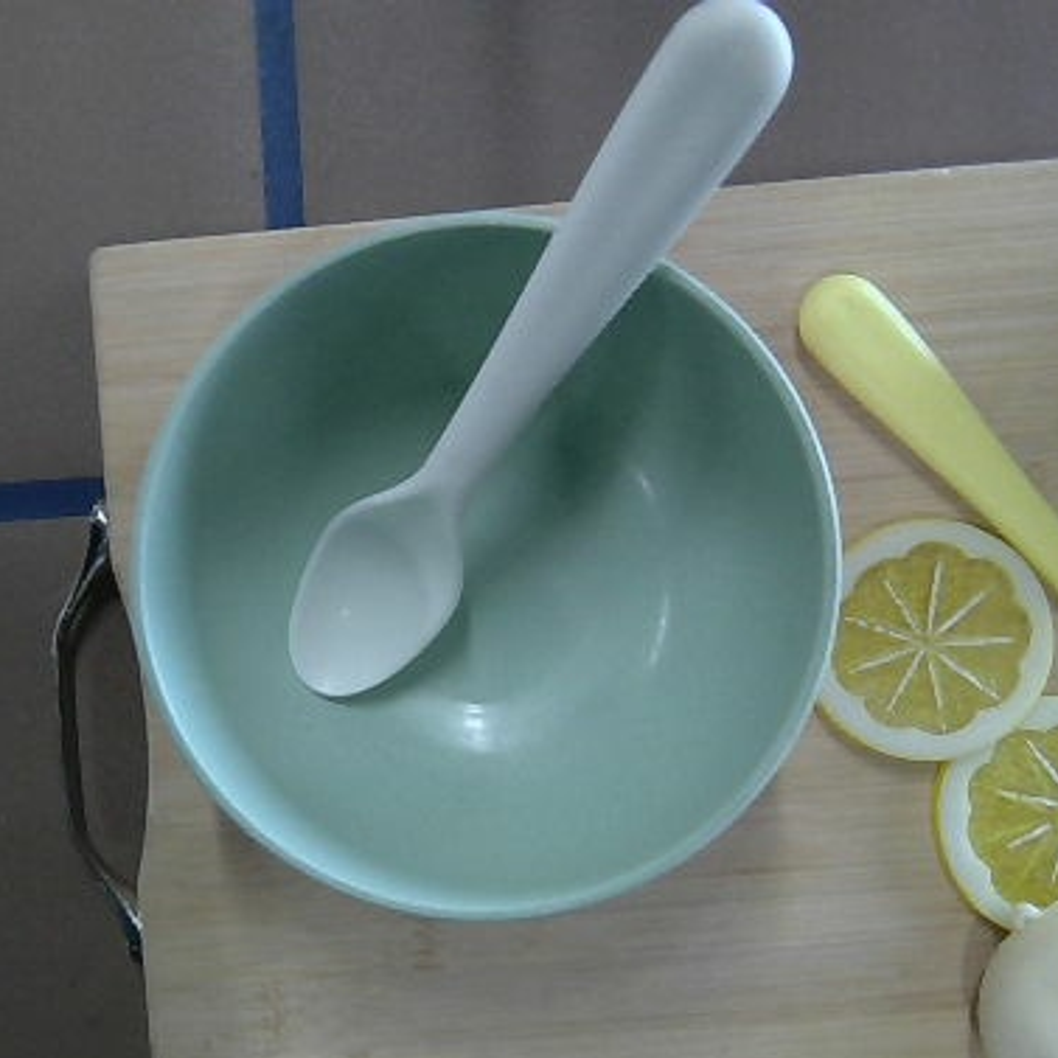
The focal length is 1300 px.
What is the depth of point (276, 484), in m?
0.285
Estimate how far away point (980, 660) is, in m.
0.314
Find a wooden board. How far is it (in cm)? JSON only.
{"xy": [761, 1008], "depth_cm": 32.1}
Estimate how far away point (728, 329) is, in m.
0.246
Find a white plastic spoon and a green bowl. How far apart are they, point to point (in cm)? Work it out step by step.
White plastic spoon: at (383, 573), depth ≈ 28.7 cm
Green bowl: at (613, 694), depth ≈ 28.9 cm
Offset across the image ≈ 5.8 cm
Depth offset = 28.9 - 28.7 = 0.2 cm
Distance = sqrt(offset across the image^2 + depth offset^2) = sqrt(5.8^2 + 0.2^2) = 5.8 cm
